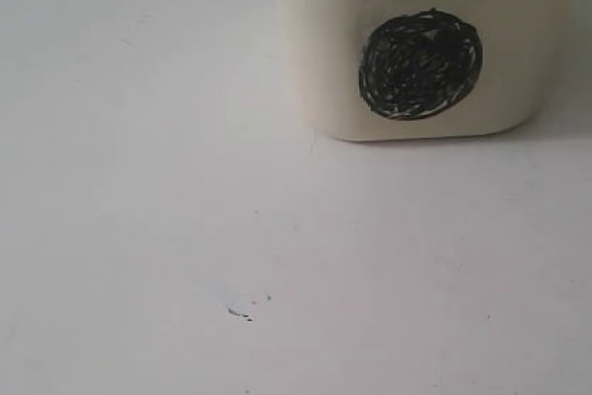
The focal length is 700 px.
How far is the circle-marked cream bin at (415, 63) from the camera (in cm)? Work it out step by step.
Real size ≈ 15.1 cm
Edge pixels: (291, 62), (552, 62)
Size in the image = 552 − 291 = 261 px
Depth = focal length × real size / size in the image = 700 × 15.1 / 261 = 40.5 cm
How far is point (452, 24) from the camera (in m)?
0.367
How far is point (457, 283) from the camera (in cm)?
33.4
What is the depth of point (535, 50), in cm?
39.1
